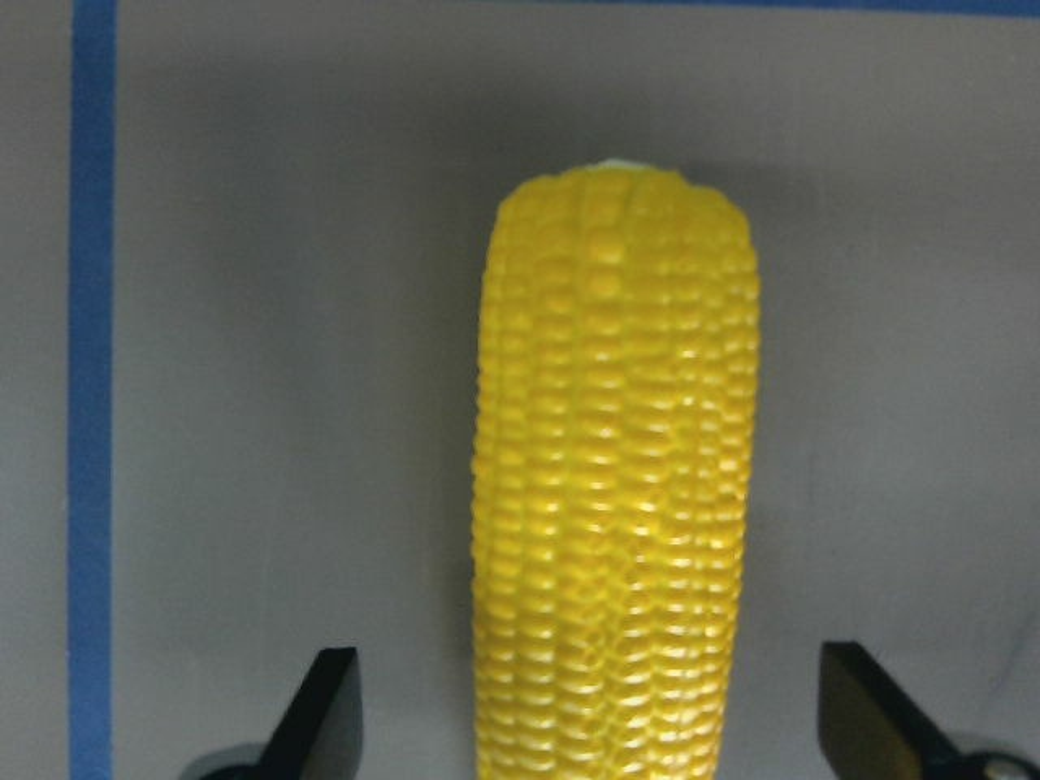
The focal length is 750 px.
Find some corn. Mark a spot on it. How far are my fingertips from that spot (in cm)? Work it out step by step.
Where the fingertips would meet: at (582, 662), depth ≈ 16.0 cm
Corn: at (619, 309), depth ≈ 12.0 cm
Forward = object depth − fingertip depth = 12.0 − 16.0 = -4.0 cm
Right of the fingertips ≈ 0.3 cm
Down from the fingertips ≈ -7.1 cm
Distance = √(forward² + right² + down²) = √((-4.0)² + 0.3² + (-7.1)²) = 8.2 cm
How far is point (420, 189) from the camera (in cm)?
16.3
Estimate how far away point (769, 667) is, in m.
0.168
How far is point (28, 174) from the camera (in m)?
0.163
